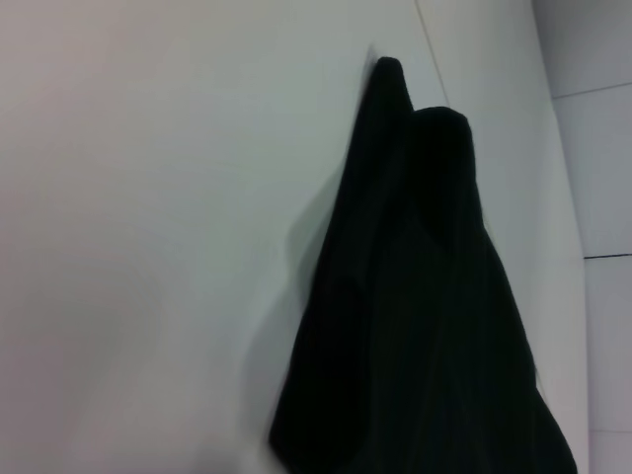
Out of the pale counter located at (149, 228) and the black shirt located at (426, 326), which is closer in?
pale counter

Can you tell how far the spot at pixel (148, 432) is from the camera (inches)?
5.9

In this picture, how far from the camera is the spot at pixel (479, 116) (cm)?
52.9

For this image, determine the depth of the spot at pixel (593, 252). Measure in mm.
1182

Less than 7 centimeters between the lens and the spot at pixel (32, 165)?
no

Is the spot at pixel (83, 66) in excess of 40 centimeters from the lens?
no

